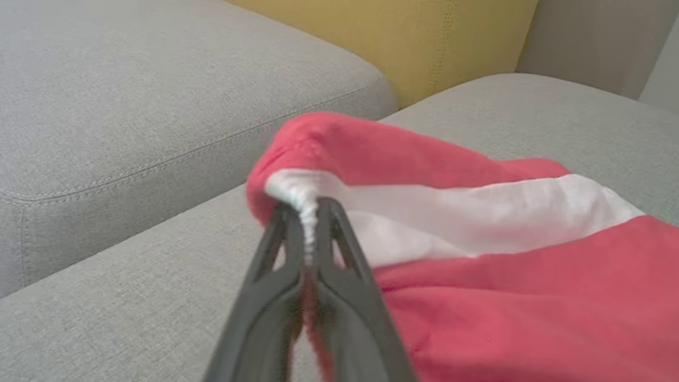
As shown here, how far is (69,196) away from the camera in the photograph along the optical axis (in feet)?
1.279

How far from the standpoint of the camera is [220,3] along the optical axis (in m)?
0.869

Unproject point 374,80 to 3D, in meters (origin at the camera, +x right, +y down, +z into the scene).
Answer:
(0.050, -0.163, 0.668)

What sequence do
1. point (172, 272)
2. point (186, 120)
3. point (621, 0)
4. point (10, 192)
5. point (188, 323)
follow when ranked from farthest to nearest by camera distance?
point (621, 0)
point (186, 120)
point (10, 192)
point (172, 272)
point (188, 323)

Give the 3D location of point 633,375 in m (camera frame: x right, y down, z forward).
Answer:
(0.075, 0.047, 0.121)

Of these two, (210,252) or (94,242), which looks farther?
(94,242)

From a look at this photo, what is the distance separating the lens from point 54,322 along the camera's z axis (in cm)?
23.3

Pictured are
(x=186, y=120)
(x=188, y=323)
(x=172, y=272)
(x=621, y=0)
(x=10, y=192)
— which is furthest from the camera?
(x=621, y=0)

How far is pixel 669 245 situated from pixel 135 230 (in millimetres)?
408

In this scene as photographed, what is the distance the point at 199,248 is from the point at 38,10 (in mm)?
649

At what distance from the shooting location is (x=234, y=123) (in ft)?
1.651

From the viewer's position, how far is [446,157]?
0.167m

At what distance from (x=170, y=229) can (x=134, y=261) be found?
0.039 meters

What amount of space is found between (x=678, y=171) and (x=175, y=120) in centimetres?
48.7

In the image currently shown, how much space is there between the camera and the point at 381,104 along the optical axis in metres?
0.676

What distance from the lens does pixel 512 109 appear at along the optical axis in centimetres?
51.0

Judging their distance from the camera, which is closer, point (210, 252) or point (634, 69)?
point (210, 252)

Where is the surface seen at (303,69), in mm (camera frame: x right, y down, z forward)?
(-49, -165, 608)

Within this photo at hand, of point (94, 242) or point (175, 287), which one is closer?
point (175, 287)

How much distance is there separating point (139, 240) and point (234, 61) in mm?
346

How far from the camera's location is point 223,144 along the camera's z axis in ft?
1.603

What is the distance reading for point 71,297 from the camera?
0.818 ft

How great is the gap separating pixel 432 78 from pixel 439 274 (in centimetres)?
62.8
